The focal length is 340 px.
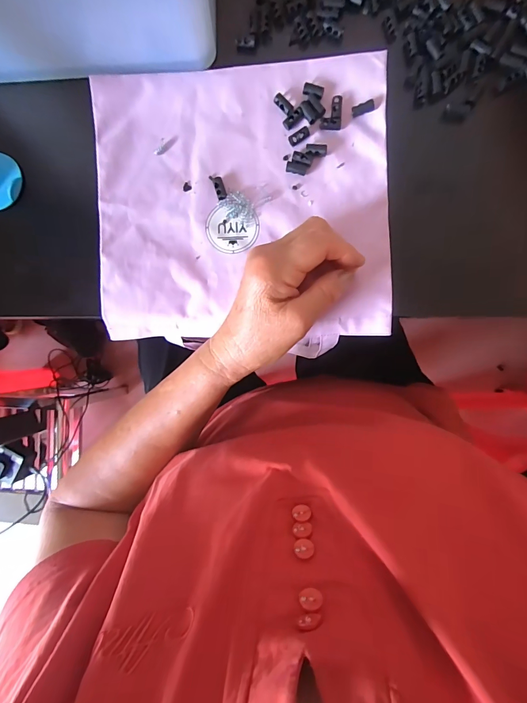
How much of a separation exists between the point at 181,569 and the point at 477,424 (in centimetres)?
109.1

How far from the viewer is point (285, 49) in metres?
0.316

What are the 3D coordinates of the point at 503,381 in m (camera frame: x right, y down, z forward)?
(0.708, 0.087, 1.002)

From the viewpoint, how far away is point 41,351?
115.1cm

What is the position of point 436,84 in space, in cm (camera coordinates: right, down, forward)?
(14.8, -22.9, 29.1)

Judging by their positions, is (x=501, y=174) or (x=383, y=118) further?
(x=501, y=174)

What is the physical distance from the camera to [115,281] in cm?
31.2

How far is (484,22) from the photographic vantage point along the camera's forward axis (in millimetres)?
287

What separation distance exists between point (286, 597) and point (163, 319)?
0.235m

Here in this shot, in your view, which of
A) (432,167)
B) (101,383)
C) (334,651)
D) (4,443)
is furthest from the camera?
(101,383)

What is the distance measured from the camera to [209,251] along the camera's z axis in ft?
1.022

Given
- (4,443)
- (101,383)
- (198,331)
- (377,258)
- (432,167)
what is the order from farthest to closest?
(101,383) → (4,443) → (432,167) → (198,331) → (377,258)

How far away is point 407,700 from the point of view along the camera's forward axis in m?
0.137

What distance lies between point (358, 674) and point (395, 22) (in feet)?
1.487

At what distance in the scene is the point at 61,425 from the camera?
2.614 feet

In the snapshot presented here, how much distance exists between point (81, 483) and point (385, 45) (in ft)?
1.576

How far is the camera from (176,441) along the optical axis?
0.301 meters

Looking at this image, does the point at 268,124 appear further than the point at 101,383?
No

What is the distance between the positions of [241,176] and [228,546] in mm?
294

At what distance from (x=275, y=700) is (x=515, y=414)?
1.075m

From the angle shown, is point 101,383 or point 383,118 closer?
point 383,118

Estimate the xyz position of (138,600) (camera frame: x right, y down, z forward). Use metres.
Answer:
(-0.069, 0.138, 0.188)

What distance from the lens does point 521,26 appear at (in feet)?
0.938
